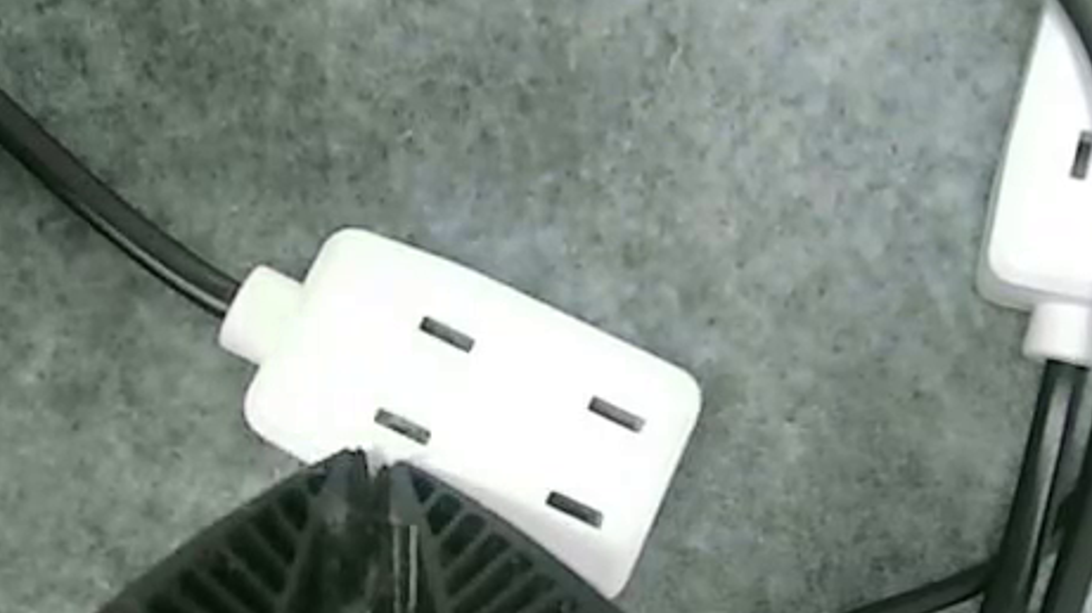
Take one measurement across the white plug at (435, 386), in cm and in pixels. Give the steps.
Actual span ≈ 5.9 cm
Edges: (234, 298), (665, 488)
Apparent span = √((665 − 234)² + (488 − 298)²) = 471 px
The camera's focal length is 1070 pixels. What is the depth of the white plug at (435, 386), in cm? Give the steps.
Depth = focal length × actual span ÷ apparent span = 1070 × 5.9 ÷ 471 = 13.4 cm
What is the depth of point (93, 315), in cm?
14.1
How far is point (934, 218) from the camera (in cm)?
16.2
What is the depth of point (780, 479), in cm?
15.3
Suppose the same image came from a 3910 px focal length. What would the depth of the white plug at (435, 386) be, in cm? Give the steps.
Depth = focal length × actual span ÷ apparent span = 3910 × 5.9 ÷ 471 = 49.0 cm
